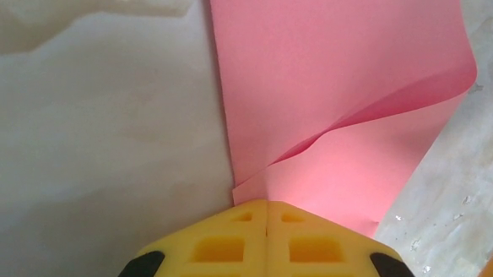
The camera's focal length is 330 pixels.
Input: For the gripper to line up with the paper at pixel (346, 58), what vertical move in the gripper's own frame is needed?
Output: Go 3.9 centimeters up.
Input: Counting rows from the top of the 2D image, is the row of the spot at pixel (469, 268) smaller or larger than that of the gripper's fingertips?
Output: The row number is larger for the spot at pixel (469, 268).
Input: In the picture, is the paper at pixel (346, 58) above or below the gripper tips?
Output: The paper at pixel (346, 58) appears above the gripper tips in the picture.
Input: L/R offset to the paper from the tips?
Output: That's 2.3 centimeters right.
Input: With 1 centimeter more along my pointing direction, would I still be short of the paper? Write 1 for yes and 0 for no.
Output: 1
